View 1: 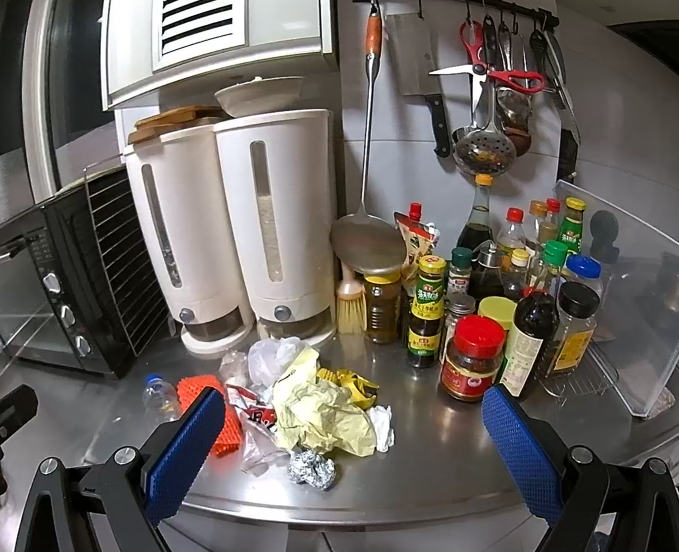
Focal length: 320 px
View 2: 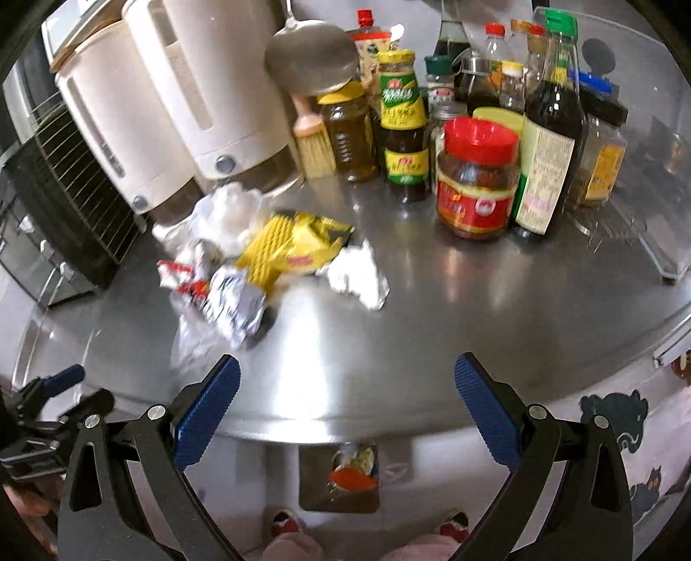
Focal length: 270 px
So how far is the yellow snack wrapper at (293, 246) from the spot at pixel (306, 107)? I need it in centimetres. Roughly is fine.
around 21 cm
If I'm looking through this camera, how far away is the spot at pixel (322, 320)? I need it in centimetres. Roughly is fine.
around 24 cm
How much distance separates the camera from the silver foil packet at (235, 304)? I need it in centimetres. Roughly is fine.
around 21 cm
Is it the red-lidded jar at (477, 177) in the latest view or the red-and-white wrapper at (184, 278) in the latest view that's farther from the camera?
the red-and-white wrapper
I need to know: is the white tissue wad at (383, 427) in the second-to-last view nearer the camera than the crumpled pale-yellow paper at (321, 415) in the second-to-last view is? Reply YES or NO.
NO
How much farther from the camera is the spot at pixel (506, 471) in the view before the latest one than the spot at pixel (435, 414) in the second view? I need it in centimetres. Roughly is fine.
13 cm
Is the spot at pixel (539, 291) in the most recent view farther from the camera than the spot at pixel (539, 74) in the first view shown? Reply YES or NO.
NO
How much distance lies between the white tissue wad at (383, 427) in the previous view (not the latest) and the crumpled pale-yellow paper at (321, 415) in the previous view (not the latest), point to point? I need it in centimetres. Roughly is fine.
around 10 cm
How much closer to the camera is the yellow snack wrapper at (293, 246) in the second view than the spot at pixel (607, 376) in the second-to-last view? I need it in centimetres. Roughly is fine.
15 cm
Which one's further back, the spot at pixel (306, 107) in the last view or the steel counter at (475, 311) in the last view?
the spot at pixel (306, 107) in the last view
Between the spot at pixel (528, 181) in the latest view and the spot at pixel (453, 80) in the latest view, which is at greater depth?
the spot at pixel (453, 80) in the latest view
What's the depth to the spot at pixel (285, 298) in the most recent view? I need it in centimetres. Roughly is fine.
around 26 cm
